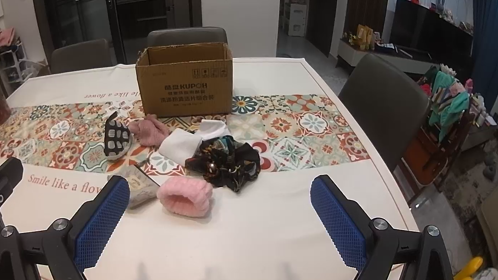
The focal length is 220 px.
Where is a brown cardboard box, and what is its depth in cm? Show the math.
Position in the image: (181, 79)
Endpoints: (138, 82), (232, 77)
Size in pixels = sqrt((232 - 138)^2 + (82 - 77)^2) = 94 px
True size ≈ 22.5 cm
Depth = focal length * true size / size in pixels = 220 * 22.5 / 94 = 52.7 cm
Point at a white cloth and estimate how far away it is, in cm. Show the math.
Position in the image: (181, 144)
Endpoints: (171, 159), (187, 131)
Size in pixels = sqrt((187 - 171)^2 + (159 - 131)^2) = 32 px
True size ≈ 7.1 cm
Depth = focal length * true size / size in pixels = 220 * 7.1 / 32 = 48.8 cm
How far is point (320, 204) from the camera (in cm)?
9.6
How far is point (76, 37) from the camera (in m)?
1.670
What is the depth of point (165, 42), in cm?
92.7
